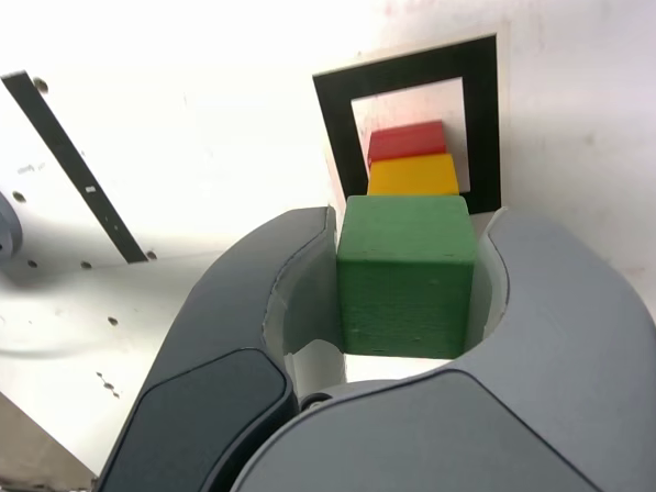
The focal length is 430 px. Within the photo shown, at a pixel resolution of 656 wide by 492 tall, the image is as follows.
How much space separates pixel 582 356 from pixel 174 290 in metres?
0.34

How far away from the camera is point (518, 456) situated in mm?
51

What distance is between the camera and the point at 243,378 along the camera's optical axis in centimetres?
7.0

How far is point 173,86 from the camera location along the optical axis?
0.832ft

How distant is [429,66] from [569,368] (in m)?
0.20

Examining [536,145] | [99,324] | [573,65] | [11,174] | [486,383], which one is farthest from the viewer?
[99,324]

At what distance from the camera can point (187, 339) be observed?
0.257 feet

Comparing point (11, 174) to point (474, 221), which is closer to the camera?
point (474, 221)

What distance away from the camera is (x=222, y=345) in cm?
7.6

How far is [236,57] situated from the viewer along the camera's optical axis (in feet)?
0.78

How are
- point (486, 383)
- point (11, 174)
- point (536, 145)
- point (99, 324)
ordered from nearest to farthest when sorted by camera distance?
1. point (486, 383)
2. point (536, 145)
3. point (11, 174)
4. point (99, 324)

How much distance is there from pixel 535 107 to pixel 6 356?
0.55 m

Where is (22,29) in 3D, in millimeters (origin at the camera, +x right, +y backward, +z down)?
(-174, -245, -123)

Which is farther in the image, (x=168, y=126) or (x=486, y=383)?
(x=168, y=126)

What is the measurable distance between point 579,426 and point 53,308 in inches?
17.73

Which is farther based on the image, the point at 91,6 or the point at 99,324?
the point at 99,324

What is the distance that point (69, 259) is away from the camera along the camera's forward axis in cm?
35.5

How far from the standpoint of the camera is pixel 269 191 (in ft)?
0.95

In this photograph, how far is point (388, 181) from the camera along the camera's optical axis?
0.663 ft

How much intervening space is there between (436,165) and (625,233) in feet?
0.51

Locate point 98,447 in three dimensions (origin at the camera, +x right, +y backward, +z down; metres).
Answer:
(-0.308, -0.570, 0.270)

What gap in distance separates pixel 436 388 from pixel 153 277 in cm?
33.5

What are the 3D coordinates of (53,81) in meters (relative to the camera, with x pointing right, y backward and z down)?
(-0.168, -0.262, -0.100)
